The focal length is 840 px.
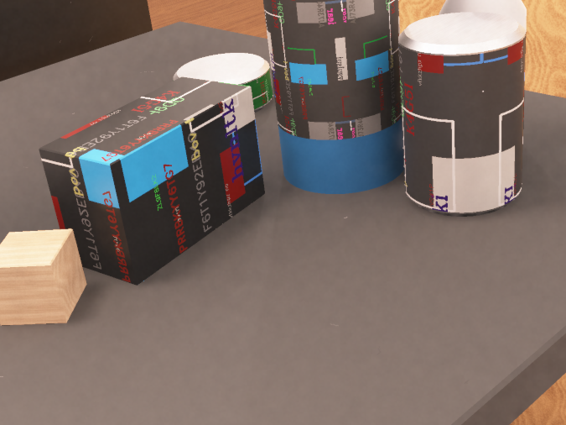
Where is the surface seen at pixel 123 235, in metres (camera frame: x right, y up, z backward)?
(-0.091, -0.013, -0.478)

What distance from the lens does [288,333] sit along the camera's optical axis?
0.436 meters

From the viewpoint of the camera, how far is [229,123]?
53.4cm

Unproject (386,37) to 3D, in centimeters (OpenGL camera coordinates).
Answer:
(6.5, 11.1, -53.3)

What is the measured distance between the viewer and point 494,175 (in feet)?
1.669

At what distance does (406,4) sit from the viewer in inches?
48.07

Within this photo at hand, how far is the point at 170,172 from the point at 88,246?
0.068m

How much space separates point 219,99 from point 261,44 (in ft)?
1.276

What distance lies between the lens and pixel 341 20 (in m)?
0.514

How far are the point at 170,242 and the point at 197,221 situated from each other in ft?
0.085

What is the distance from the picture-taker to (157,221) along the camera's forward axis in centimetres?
49.6

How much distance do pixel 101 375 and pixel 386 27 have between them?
276 mm

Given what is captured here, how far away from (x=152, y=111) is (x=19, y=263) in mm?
130

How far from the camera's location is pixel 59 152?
480 millimetres

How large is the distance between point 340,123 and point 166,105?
0.112m

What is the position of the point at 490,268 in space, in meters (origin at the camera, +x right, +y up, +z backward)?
(0.115, -0.031, -0.470)

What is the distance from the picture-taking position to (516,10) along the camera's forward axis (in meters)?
0.545

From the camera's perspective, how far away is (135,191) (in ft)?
1.563
